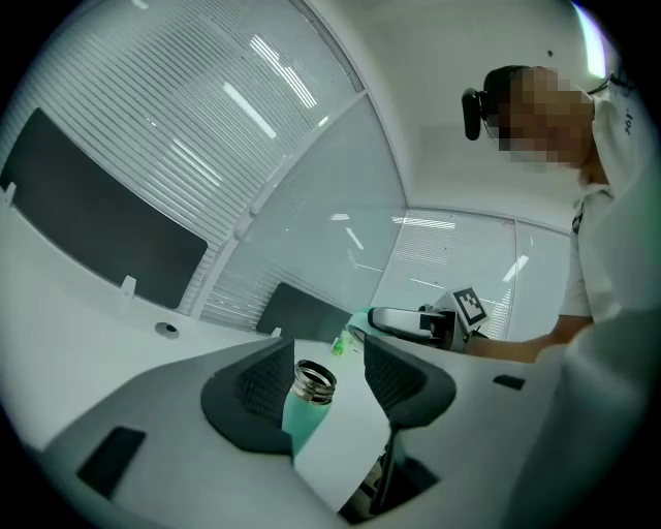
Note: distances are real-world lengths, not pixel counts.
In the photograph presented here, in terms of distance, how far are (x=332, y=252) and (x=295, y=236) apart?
0.881 feet

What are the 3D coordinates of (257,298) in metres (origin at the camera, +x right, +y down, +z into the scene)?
(-0.301, 0.147, 0.603)

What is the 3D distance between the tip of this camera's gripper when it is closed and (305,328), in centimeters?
76.5

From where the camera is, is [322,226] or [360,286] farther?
[360,286]

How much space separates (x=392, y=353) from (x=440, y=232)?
1723mm

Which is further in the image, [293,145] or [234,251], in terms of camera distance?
[293,145]

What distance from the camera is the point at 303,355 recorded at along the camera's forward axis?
0.636 meters

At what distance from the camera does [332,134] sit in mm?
693

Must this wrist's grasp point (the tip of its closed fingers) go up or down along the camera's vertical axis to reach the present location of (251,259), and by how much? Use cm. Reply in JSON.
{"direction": "up", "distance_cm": 6.4}

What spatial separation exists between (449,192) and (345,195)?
52.96 inches

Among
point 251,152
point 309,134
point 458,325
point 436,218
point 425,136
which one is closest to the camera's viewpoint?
point 458,325

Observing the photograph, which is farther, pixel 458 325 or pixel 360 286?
pixel 360 286

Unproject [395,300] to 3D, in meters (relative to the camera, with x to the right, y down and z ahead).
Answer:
(0.587, 0.342, 1.339)

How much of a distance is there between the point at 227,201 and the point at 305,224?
347 mm

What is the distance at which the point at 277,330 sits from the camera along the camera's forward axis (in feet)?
2.160

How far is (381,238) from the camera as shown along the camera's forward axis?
1.327 metres

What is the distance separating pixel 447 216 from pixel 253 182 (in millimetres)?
1775

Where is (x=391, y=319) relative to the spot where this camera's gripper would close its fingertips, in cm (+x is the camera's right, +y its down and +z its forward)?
(6.3, 1.3, 5.8)

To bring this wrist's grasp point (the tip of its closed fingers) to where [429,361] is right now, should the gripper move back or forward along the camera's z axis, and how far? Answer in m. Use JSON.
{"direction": "back", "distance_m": 0.055}

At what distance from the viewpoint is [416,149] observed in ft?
4.002

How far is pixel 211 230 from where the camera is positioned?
0.432m

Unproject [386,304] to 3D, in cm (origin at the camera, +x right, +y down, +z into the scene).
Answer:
(51.6, 38.3, 135.9)

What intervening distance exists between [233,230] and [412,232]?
1.616 m

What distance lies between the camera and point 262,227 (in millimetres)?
564

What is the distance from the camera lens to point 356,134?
0.828 meters

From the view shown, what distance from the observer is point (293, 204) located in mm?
642

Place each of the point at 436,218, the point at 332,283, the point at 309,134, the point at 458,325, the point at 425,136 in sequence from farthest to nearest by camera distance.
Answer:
the point at 436,218
the point at 425,136
the point at 332,283
the point at 309,134
the point at 458,325
